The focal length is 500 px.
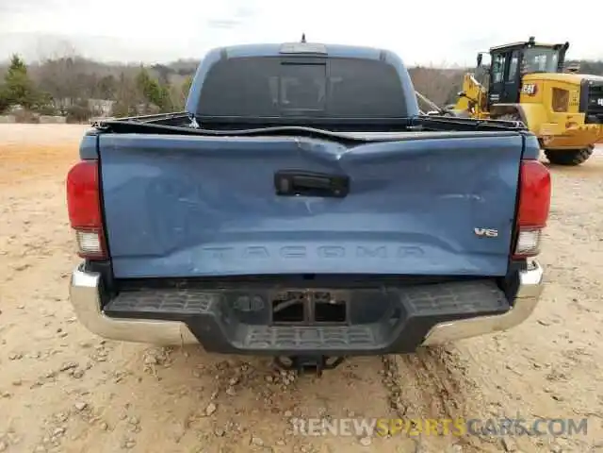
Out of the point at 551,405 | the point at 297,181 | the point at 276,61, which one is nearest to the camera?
the point at 297,181

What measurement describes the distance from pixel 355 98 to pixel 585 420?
2.93 m

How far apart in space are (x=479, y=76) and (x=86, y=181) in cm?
1382

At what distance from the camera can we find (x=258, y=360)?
3225mm

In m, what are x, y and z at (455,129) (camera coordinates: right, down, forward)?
(1.07, -0.67, 3.48)

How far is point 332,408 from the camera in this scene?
2805mm

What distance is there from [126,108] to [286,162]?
33.4 m

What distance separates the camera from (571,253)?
17.9ft

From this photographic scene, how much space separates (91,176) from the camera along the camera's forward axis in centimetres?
211

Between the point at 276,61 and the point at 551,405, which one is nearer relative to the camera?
the point at 551,405

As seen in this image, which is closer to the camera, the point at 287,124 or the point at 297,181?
the point at 297,181

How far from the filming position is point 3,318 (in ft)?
12.4

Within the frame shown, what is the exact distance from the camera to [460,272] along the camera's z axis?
90.4 inches

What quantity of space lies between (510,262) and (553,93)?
421 inches

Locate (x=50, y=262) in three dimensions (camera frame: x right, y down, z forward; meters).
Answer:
(-2.48, 0.36, 4.96)

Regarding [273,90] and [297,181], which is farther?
[273,90]

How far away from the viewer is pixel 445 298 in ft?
7.43

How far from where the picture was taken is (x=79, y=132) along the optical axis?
70.7 ft

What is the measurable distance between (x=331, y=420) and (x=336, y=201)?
1.26 m

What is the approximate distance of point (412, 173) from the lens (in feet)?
7.17

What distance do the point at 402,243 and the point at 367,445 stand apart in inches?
41.7

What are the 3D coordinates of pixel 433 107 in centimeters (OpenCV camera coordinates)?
(149, -134, 564)

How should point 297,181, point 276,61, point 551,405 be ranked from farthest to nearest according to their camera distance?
point 276,61
point 551,405
point 297,181
